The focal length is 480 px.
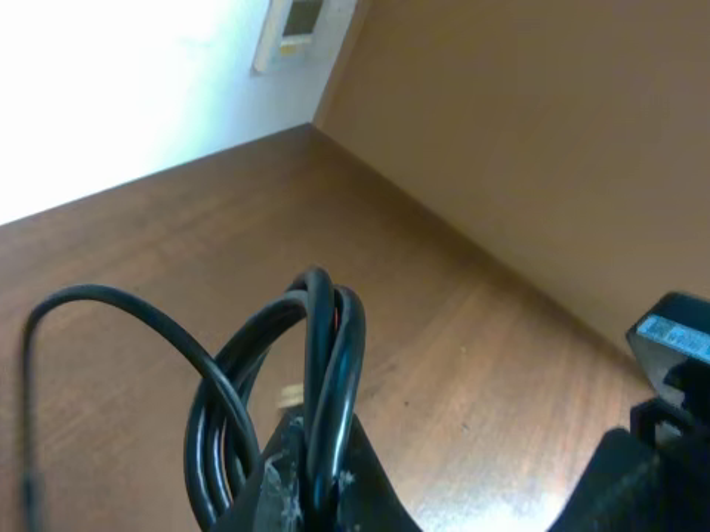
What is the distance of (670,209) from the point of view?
2.398 ft

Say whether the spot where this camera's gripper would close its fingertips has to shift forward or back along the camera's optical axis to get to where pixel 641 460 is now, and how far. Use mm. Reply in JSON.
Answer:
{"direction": "forward", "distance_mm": 96}

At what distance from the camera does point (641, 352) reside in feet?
0.60

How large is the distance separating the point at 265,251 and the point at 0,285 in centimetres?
30.0

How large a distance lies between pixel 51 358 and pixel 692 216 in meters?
0.84

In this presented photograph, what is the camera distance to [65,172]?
530mm

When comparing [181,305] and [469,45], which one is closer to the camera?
[181,305]

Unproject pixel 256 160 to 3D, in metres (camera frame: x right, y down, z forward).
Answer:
(-0.164, -0.175, 0.789)

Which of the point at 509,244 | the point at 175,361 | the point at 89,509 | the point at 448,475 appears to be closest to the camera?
the point at 89,509

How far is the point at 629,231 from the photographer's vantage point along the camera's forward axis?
769mm

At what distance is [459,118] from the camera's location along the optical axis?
82.9 cm

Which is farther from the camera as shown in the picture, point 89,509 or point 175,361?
point 175,361

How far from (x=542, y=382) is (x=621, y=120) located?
397mm

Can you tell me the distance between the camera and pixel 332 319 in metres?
0.09

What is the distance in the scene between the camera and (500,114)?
0.79 m

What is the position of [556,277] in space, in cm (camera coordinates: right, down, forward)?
(34.8, 1.9, 84.9)

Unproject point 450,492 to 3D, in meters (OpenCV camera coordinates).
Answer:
(0.099, 0.237, 0.504)

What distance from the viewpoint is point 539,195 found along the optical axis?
81.3 cm

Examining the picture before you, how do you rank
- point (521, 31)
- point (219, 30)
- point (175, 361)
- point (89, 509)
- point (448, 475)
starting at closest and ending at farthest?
point (89, 509), point (175, 361), point (448, 475), point (219, 30), point (521, 31)

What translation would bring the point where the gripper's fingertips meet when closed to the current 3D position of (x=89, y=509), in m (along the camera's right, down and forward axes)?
(-0.200, 0.155, 0.264)

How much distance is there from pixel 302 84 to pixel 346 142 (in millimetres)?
149

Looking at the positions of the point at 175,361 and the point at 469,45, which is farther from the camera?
the point at 469,45

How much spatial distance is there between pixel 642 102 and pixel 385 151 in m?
0.41

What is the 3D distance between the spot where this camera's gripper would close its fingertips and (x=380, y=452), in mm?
440

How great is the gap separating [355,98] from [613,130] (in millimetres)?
437

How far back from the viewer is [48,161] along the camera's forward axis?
50.0cm

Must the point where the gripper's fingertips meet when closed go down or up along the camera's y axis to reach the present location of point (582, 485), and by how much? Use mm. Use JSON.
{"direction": "down", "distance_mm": 53}
